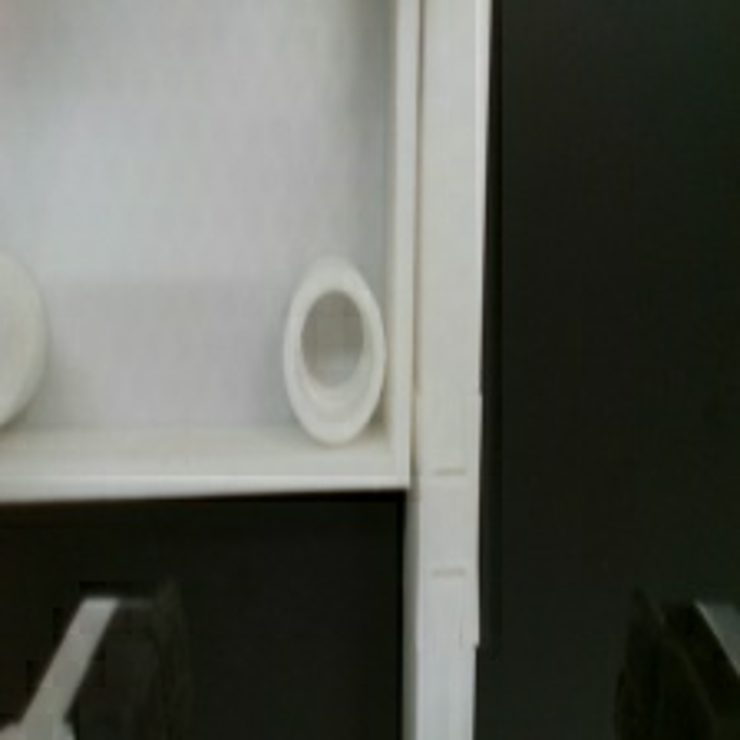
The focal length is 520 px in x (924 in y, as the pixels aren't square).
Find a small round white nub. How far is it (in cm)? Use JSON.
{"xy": [335, 325], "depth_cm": 19.0}
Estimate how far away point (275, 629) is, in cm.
20.3
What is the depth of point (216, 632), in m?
0.201
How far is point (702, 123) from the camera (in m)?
0.202
